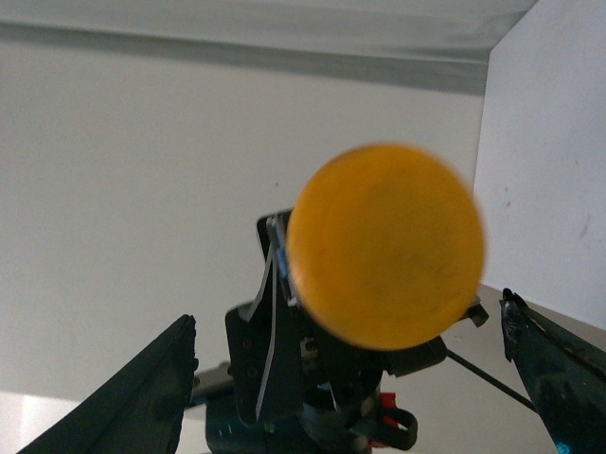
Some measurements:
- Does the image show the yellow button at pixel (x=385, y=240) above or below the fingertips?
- above
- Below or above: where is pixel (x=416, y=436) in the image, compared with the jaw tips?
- below
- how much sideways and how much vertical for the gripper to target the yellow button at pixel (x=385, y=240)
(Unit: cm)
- 0.8 centimeters to the right and 3.1 centimeters up
